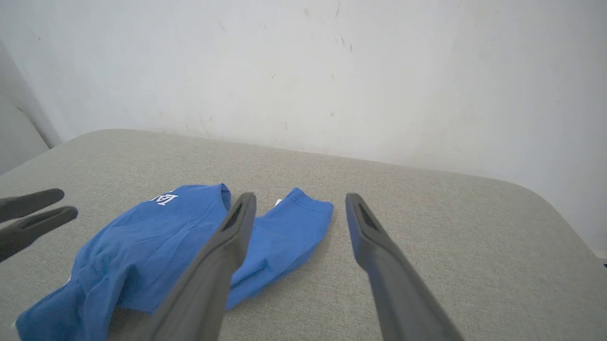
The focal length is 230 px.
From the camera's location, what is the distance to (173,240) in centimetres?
22.4

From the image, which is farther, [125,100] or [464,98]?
[125,100]

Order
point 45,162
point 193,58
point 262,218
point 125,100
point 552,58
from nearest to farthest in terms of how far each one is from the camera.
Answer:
1. point 262,218
2. point 552,58
3. point 45,162
4. point 193,58
5. point 125,100

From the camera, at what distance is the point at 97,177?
400 millimetres

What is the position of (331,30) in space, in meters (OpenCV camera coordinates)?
(0.062, -0.293, 0.487)

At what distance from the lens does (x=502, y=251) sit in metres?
0.303

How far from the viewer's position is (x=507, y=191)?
1.431ft

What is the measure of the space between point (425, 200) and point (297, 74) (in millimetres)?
393

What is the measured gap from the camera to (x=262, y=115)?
0.646m

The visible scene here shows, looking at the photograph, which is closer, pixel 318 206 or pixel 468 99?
pixel 318 206

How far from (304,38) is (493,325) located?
56.0cm

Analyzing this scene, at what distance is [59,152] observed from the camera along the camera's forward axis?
499mm

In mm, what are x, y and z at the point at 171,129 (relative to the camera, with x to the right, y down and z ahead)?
(-422, -132, 752)

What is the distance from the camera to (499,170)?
57.4cm

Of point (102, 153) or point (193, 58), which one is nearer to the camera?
point (102, 153)

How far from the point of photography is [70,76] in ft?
2.409

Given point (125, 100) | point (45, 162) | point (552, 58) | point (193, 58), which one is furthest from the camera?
point (125, 100)

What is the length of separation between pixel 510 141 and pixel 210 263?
0.693 metres

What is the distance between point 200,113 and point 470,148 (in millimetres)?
732

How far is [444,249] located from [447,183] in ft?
0.591

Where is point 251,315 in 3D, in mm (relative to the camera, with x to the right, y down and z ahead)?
(-51, 145, 231)

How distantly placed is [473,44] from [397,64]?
14.2 cm

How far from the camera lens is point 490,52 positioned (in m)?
0.440
